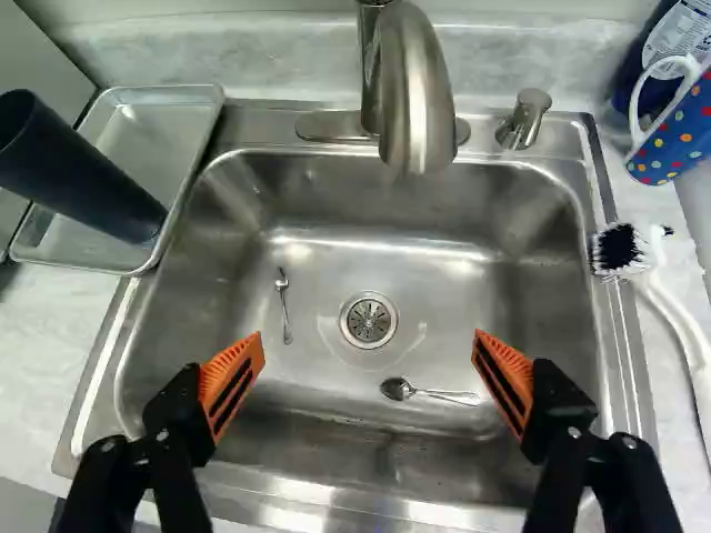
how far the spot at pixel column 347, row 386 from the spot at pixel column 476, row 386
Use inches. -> Approximately 9.0in.
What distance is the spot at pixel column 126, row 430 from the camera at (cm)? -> About 28.3cm from the camera.
